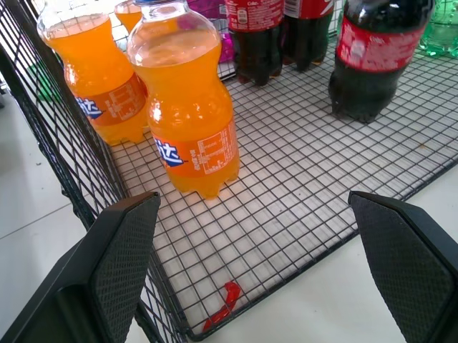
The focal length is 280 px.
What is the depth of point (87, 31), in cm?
22.3
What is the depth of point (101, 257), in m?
0.06
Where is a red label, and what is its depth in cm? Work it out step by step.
Position in the image: (365, 50)
Edge pixels: (339, 41), (414, 51)
Apparent size = √((414 - 339)² + (51 - 41)²) = 76 px
Real size ≈ 6.0 cm
Distance from the camera = focal length × real size / apparent size = 280 × 6.0 / 76 = 22.1 cm
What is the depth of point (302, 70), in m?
0.36
